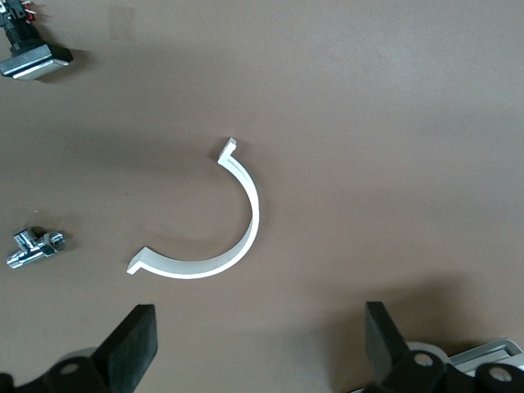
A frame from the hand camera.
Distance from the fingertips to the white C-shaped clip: 280 millimeters.
